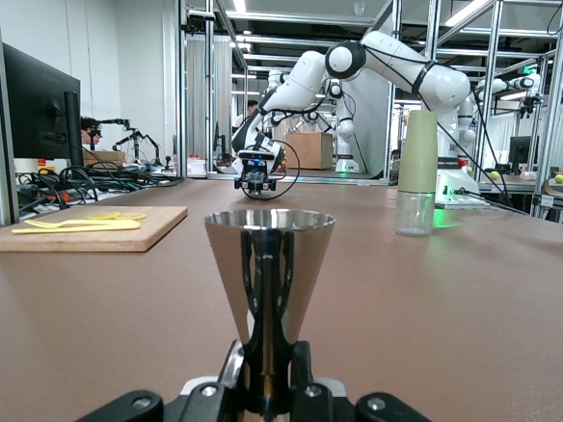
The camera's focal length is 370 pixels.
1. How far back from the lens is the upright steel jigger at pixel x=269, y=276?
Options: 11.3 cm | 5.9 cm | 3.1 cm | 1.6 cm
11.3 cm
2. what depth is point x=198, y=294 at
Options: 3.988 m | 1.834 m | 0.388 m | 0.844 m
0.388 m
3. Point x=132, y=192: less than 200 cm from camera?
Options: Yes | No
Yes
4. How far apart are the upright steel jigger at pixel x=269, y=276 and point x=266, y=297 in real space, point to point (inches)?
0.3 in
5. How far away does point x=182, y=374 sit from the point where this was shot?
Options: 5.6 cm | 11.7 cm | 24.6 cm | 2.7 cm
24.6 cm
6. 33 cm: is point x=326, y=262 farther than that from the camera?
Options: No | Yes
Yes
